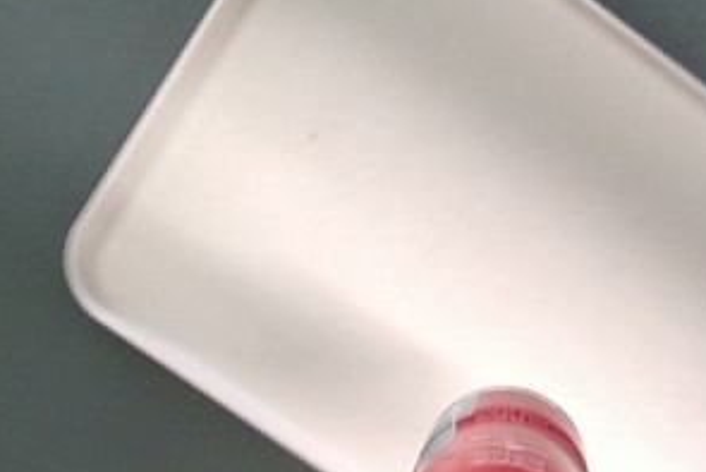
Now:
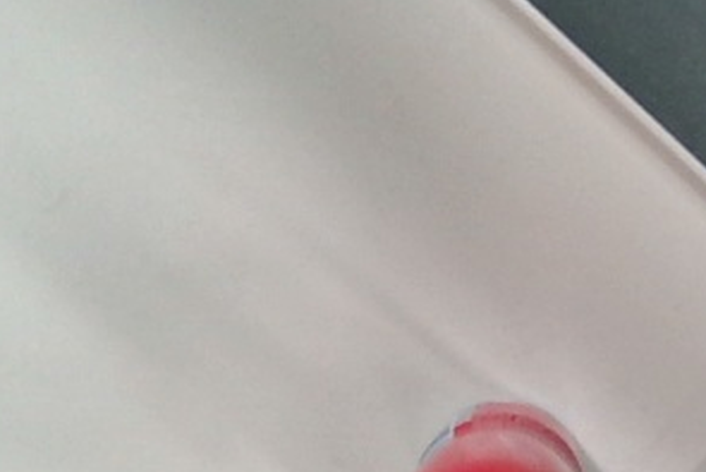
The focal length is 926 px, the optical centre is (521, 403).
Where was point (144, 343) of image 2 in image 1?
[490, 333]
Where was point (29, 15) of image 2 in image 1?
[404, 136]
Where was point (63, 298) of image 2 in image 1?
[437, 310]
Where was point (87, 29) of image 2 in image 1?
[441, 141]
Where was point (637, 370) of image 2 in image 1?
out of view
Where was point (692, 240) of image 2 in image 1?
out of view
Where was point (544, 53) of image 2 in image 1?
out of view
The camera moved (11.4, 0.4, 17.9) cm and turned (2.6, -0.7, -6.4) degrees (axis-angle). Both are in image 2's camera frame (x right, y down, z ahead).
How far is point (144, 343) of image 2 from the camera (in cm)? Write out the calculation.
Match in image 1: (490, 333)
Lens distortion: small
Corrected for the turn = (490, 333) rotated by (-2.6, 0.7, 6.4) degrees = (507, 373)
Shift in x = 507 − 144 = 363 px
Pixels from centre = 507 − 521 = -14 px
Depth = (focal length × move right − pixels from centre × move ahead) ÷ shift = (926 × 11.4 − (-14) × 17.9) ÷ 363 = (10556.4 − (-250.6)) ÷ 363 = 10807 ÷ 363 = 29.8 cm
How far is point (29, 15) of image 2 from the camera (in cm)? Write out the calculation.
Match in image 1: (404, 136)
Lens distortion: small
Corrected for the turn = (404, 136) rotated by (-2.6, 0.7, 6.4) degrees = (445, 171)
Shift in x = 445 − 29 = 416 px
Pixels from centre = 445 − 521 = -76 px
Depth = (focal length × move right − pixels from centre × move ahead) ÷ shift = (926 × 11.4 − (-76) × 17.9) ÷ 416 = (10556.4 − (-1360.4)) ÷ 416 = 11916.8 ÷ 416 = 28.6 cm
